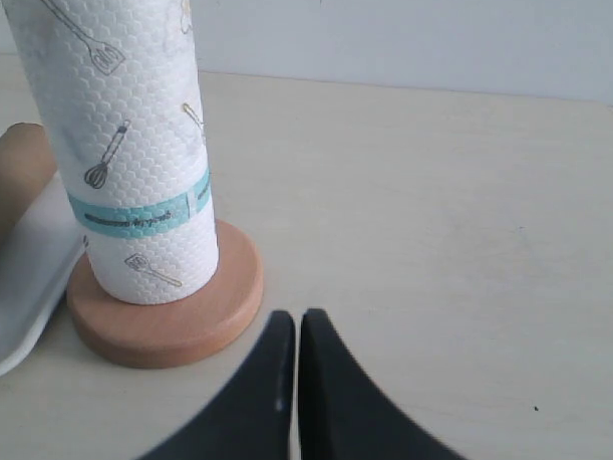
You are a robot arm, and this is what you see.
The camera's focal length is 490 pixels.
The surface at (192, 284) and the surface at (408, 163): which one is nearer to the camera?
The surface at (192, 284)
Is the surface at (510, 57) nearer to the point the photo was taken from than the surface at (163, 95)? (yes/no)
No
If you stretched a string from the surface at (408, 163) straight to the surface at (134, 269), how long would it be? [cm]
30.7cm
The surface at (134, 269): more than 13cm from the lens or not? (yes/no)
Yes
How far apart are the surface at (161, 139) and the surface at (163, 95) in real space, point to point? [cm]
2.2cm
Now determine: the surface at (391, 447) or the surface at (161, 139), which is farther from the camera?
The surface at (161, 139)
